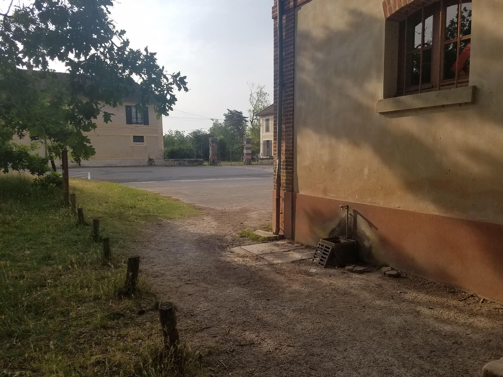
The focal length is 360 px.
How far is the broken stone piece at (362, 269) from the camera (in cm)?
527.7
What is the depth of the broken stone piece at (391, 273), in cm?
496.9
